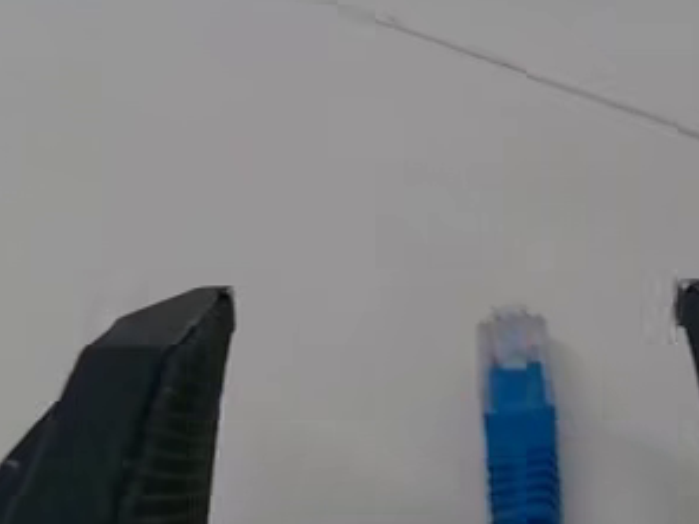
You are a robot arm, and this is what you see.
Work out which of the surface at x=440, y=359 and the surface at x=204, y=381 is closer to the camera. -> The surface at x=204, y=381
Depth check: is the surface at x=537, y=53 in front of the surface at x=442, y=402 from the camera's point of view? True or false? -> False
Distance, the surface at x=468, y=319 to the surface at x=440, y=359? -> 11 mm
Find the depth of the surface at x=69, y=388. -> 74 mm
How far off is the surface at x=159, y=522 from whoever took this picture? -> 70 mm
what is distance of the surface at x=468, y=319 to the camera -> 169 mm
How far apart, point to point, are the surface at x=537, y=53 and the surface at x=69, y=388? -> 191 mm
Between the surface at x=442, y=402 and the surface at x=159, y=522, what's the distance? -> 90 mm
